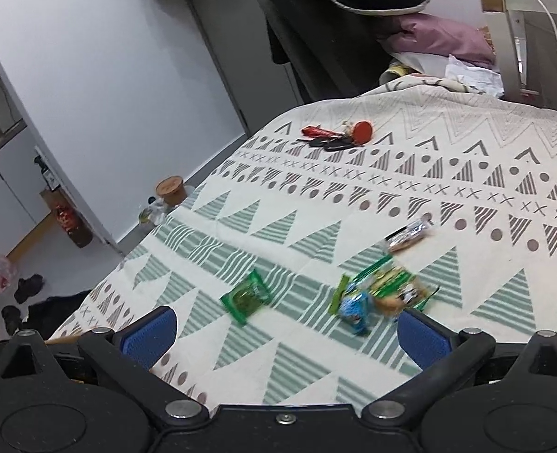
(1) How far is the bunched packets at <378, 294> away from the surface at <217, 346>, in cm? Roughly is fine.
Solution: 20 centimetres.
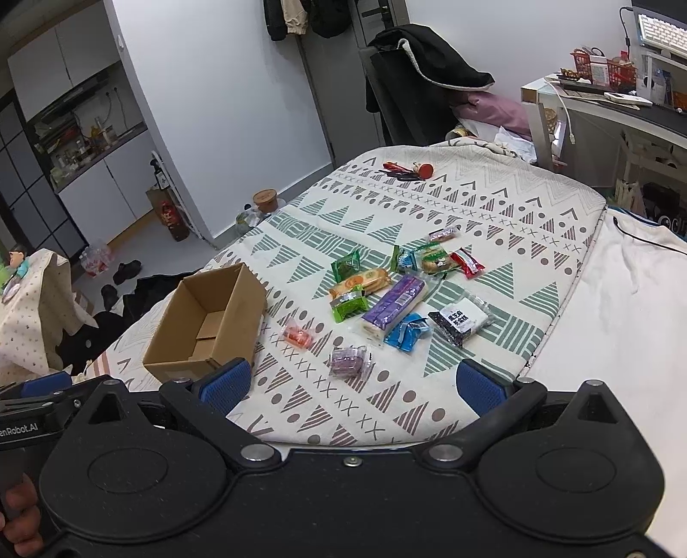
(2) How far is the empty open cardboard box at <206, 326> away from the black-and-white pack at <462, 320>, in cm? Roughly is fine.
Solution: 46 centimetres.
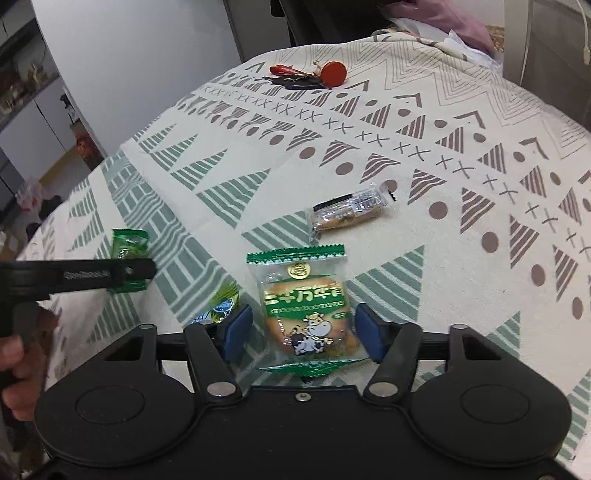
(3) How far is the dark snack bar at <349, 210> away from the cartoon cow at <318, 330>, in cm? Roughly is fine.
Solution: 10 centimetres.
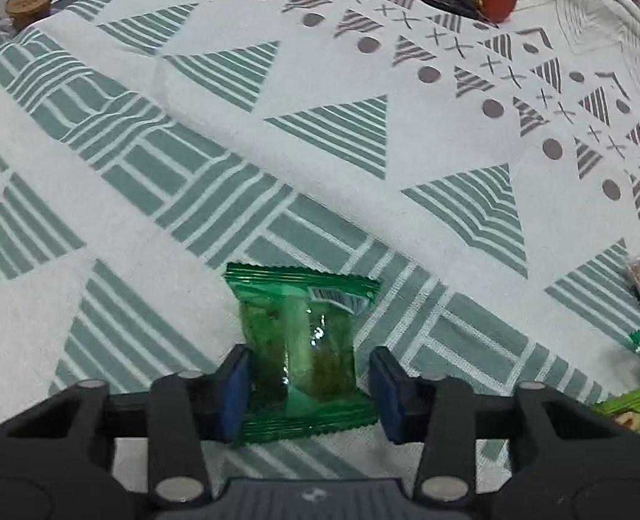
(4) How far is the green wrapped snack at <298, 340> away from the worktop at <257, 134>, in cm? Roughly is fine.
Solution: 13 centimetres.
